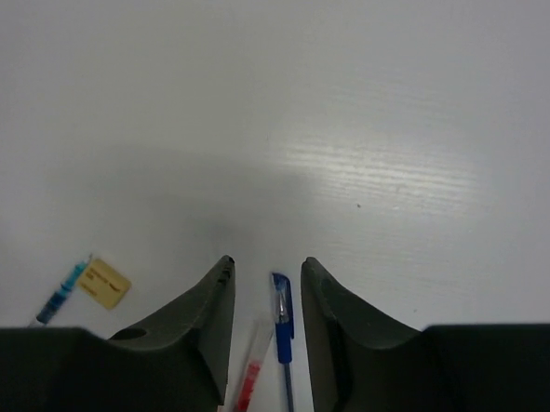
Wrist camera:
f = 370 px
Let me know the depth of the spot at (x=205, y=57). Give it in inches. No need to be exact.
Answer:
10 inches
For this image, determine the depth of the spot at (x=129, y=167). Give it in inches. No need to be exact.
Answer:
10 inches
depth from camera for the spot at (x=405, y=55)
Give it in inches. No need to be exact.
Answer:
10 inches
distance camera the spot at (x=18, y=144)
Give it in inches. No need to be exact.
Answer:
10 inches
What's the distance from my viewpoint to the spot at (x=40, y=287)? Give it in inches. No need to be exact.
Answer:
11 inches
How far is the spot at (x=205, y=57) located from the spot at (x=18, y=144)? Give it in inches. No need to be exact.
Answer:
6 inches
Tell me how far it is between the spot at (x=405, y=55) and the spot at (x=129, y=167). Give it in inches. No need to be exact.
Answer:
8 inches
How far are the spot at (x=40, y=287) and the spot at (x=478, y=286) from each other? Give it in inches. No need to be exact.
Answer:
13 inches
